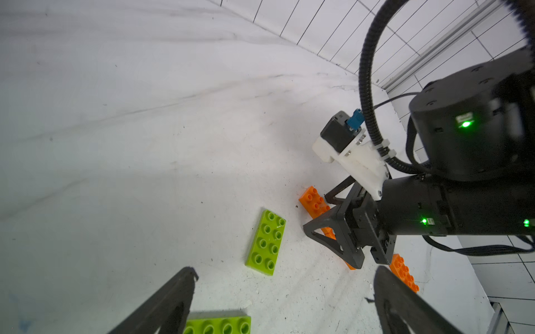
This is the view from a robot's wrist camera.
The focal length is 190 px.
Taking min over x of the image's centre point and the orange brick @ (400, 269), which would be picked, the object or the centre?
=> the centre
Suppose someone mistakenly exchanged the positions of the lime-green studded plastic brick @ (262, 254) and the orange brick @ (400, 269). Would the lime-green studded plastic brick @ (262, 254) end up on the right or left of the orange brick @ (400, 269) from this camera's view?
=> right
